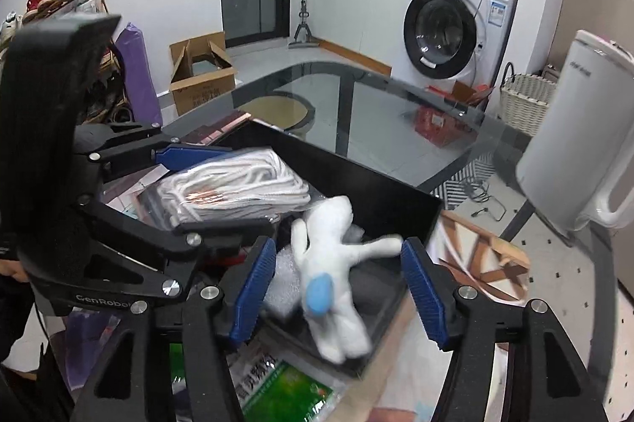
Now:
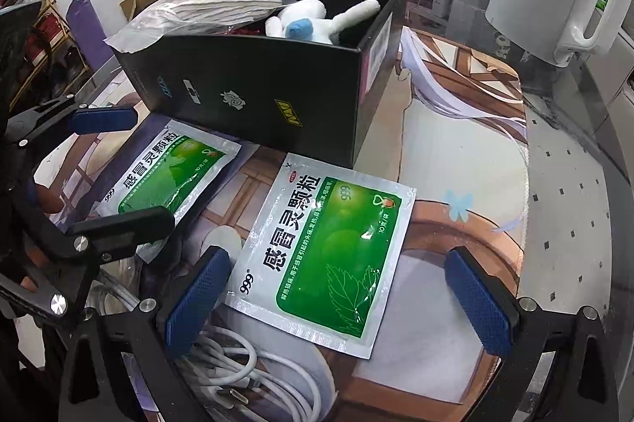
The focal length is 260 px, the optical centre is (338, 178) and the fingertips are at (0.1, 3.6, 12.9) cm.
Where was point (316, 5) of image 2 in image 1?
[343, 214]
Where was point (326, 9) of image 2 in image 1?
[353, 213]
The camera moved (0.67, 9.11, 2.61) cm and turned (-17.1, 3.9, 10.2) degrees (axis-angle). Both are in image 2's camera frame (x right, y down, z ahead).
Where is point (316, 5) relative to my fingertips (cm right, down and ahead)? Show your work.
Match in image 1: (343, 214)
Lens distortion: too large to triangulate
Estimated depth ≈ 14.7 cm
Right of the camera ≈ -1.5 cm
Down from the camera ≈ -11.8 cm
From the fingertips = (right, down, depth) - fingertips = (-1.5, -11.8, 14.7) - (0.1, 3.6, 12.9) = (-1.6, -15.4, 1.8) cm
Would closing now pinch that exact spot? no
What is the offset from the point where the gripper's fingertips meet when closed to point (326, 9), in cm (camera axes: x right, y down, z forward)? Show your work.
Match in image 1: (353, 213)
Lens distortion: too large to triangulate
Estimated depth ≈ 16.7 cm
Right of the camera ≈ -1.0 cm
Down from the camera ≈ -13.0 cm
From the fingertips = (right, down, depth) - fingertips = (-1.0, -13.0, 16.7) - (0.1, 3.6, 12.9) = (-1.1, -16.6, 3.8) cm
Would closing now pinch that exact spot? no
